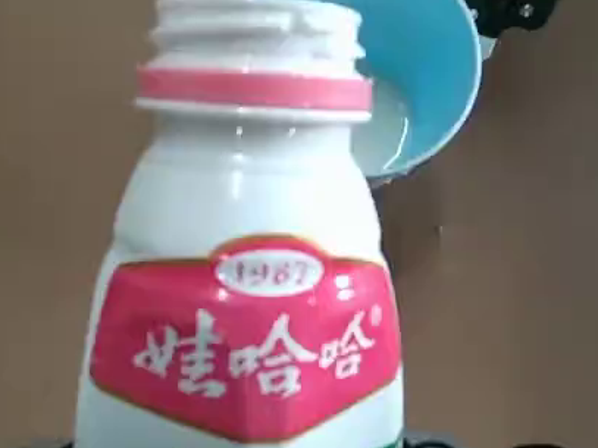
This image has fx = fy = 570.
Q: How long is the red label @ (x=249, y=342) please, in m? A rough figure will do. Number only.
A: 0.05
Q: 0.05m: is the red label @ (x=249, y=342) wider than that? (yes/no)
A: No
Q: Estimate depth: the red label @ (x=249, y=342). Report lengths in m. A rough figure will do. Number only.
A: 0.08
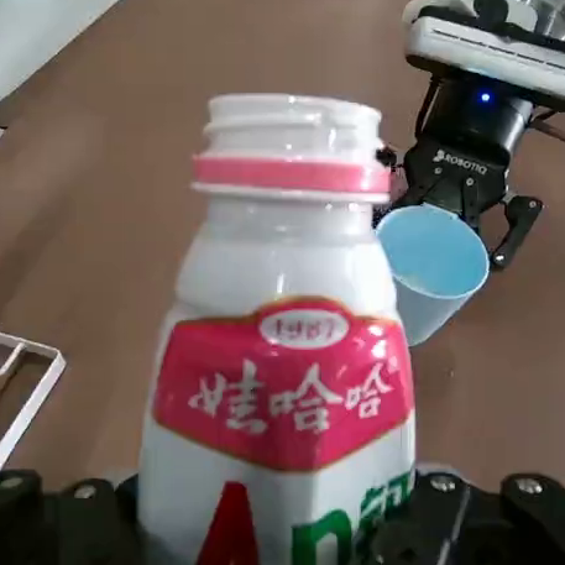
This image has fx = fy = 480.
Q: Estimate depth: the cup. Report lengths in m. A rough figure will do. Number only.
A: 0.35
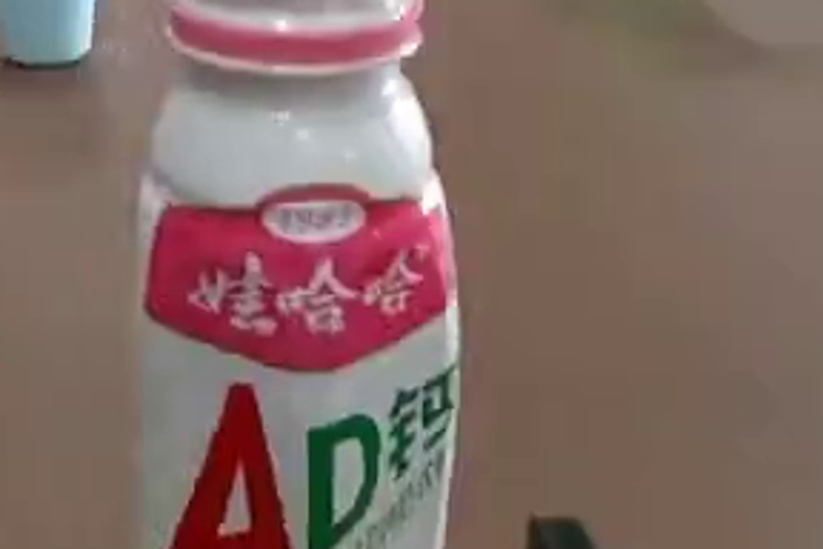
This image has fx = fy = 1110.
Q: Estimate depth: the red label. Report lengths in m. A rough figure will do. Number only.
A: 0.17
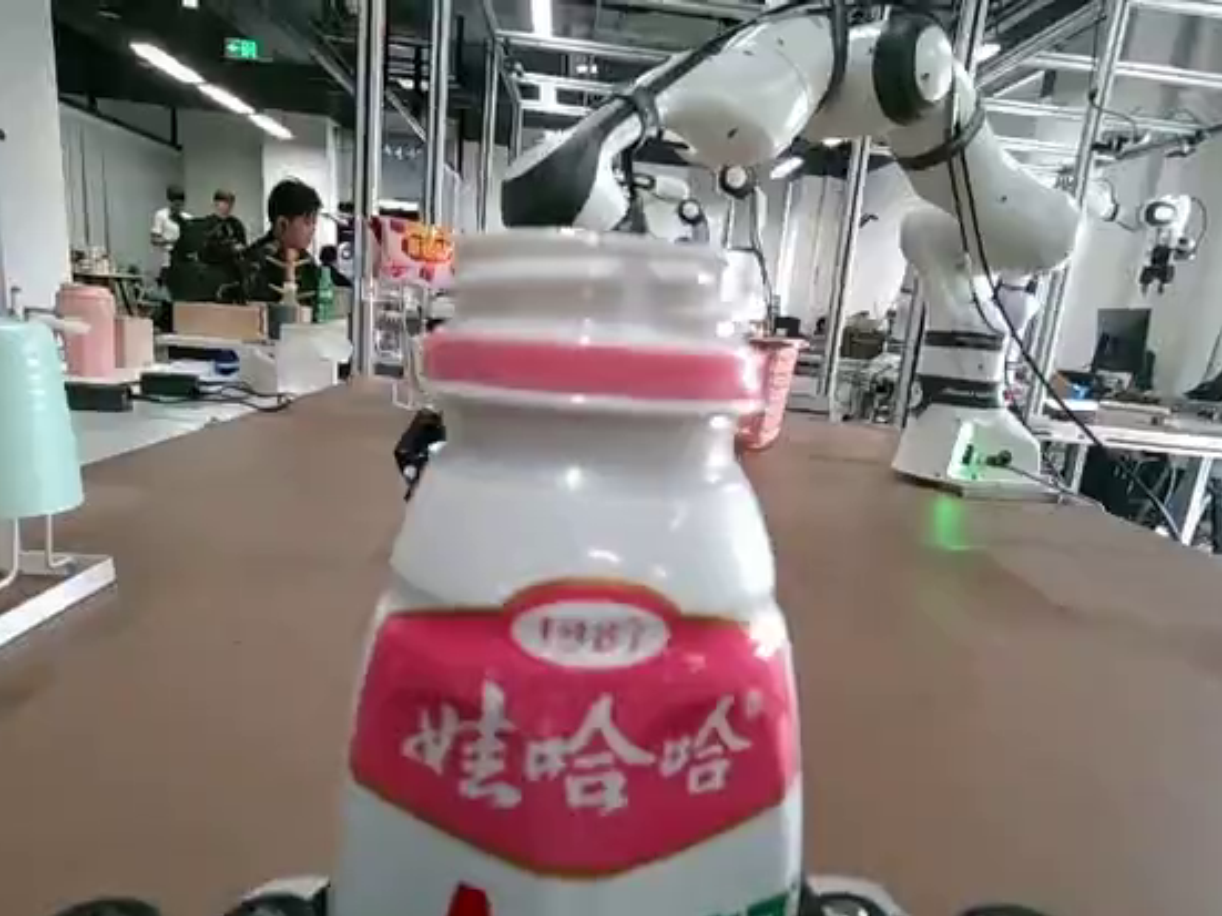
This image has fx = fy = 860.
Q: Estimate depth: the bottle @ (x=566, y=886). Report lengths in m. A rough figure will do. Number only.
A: 0.08
